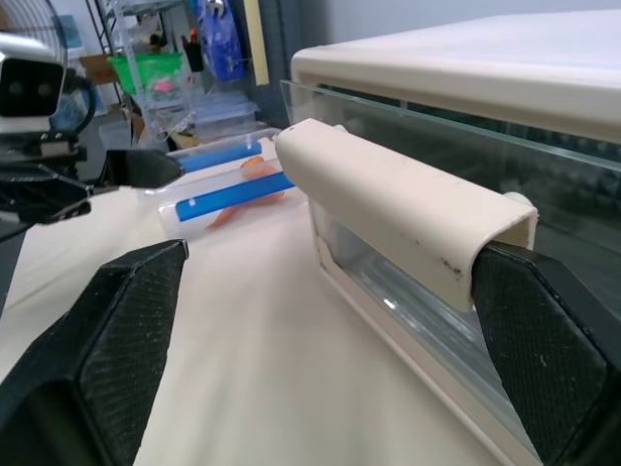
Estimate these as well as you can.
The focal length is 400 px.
<question>Between the surface at column 483, row 127 and the surface at column 47, row 141, which is at greater depth?</question>
<answer>the surface at column 47, row 141</answer>
<question>I need to know: is the surface at column 447, row 125 nearer the camera than the surface at column 76, row 313 is?</question>
<answer>nope</answer>
<question>How far is the surface at column 344, row 173 from me, looking through this camera?</question>
<answer>0.145 m</answer>
<question>Could you work out the distance between the surface at column 508, row 320 and the surface at column 344, row 173?</question>
<answer>0.083 m</answer>
<question>What's the distance from my viewpoint to the surface at column 508, row 320?</question>
<answer>0.077 m</answer>
<question>Please estimate how far the surface at column 447, row 125 lies from the surface at column 483, row 127.</question>
<answer>0.014 m</answer>
